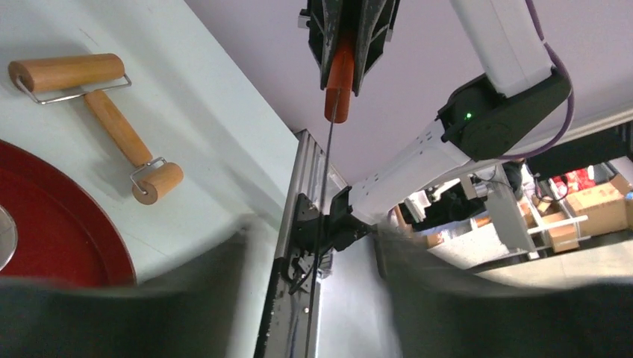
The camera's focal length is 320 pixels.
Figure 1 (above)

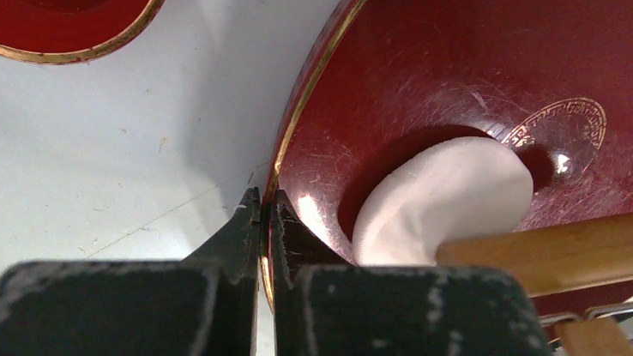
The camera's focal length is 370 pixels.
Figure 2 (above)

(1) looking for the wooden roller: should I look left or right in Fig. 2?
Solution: right
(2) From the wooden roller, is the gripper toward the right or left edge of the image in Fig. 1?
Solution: right
